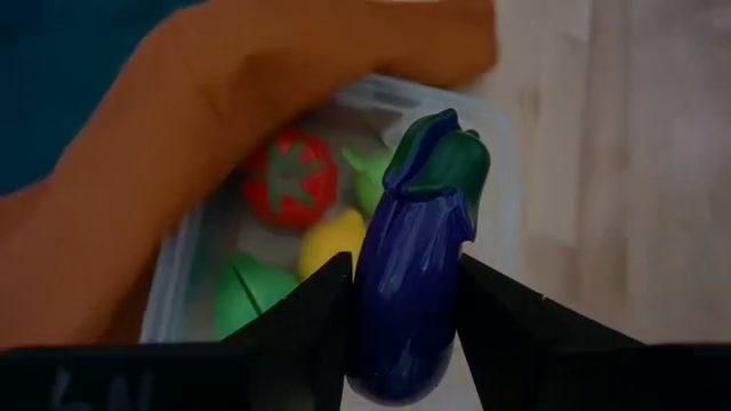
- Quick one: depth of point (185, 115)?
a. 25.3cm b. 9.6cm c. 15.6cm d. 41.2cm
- c. 15.6cm
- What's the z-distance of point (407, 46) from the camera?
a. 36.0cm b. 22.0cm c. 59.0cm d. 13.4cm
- b. 22.0cm
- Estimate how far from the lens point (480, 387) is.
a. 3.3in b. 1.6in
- a. 3.3in
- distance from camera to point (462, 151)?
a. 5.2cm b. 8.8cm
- b. 8.8cm
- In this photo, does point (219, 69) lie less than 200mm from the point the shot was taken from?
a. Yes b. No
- a. Yes
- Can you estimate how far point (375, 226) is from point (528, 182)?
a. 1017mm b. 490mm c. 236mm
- c. 236mm
